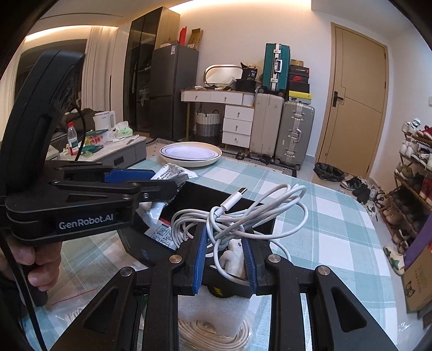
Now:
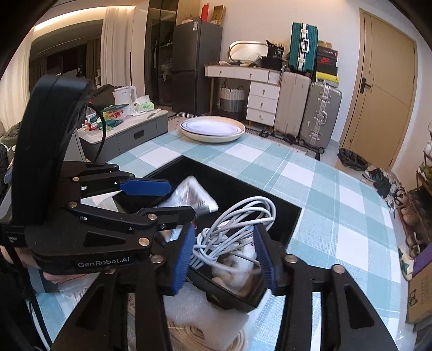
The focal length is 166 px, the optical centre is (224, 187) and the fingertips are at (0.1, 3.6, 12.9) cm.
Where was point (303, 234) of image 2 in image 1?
[284, 245]
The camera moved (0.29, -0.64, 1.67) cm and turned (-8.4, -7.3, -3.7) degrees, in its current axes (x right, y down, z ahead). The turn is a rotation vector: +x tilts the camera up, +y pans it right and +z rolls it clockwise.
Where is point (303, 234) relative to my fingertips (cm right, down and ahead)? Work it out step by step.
In image 1: (284, 245)
Lens distortion: too large to triangulate
Depth ≈ 22.7 cm
Right of the camera ≈ 12.1 cm
Down from the camera ≈ 7.2 cm
Offset = (right, down, depth) − fingertips = (12.1, 7.2, 22.7) − (0.1, 3.6, 12.9) = (12.0, 3.6, 9.8) cm
Between the fingers? no
